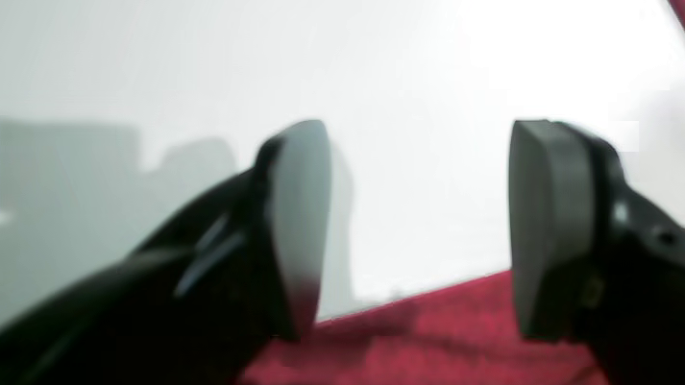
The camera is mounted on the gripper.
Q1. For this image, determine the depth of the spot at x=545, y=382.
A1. approximately 0.215 m

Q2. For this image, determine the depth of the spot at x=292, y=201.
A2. approximately 0.101 m

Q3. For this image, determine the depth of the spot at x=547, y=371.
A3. approximately 0.217 m

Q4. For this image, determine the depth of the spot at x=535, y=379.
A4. approximately 0.216 m

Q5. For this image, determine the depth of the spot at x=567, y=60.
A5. approximately 0.251 m

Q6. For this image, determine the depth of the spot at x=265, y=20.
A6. approximately 0.239 m

